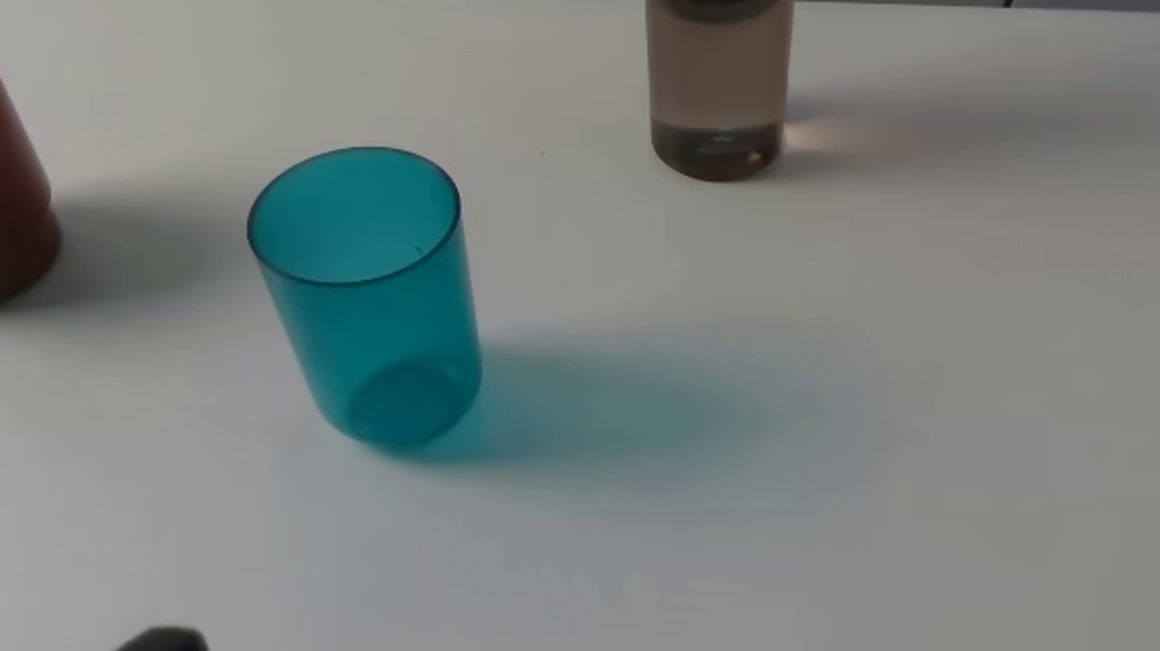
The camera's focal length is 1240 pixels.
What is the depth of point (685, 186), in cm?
57.2
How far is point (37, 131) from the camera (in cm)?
59.2
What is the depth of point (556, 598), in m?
0.424
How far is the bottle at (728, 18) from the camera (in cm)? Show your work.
True span ≈ 6.0 cm
Opposite edges: (648, 18), (791, 18)
Span in pixels = 791 − 648 = 143 px
Depth = focal length × true span ÷ span in pixels = 1240 × 6.0 ÷ 143 = 52.0 cm
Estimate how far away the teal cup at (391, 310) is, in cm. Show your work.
True span ≈ 10.9 cm
Opposite edges: (328, 154), (441, 432)
Span in pixels = √((441 − 328)² + (432 − 154)²) = 300 px
Depth = focal length × true span ÷ span in pixels = 1240 × 10.9 ÷ 300 = 45.1 cm
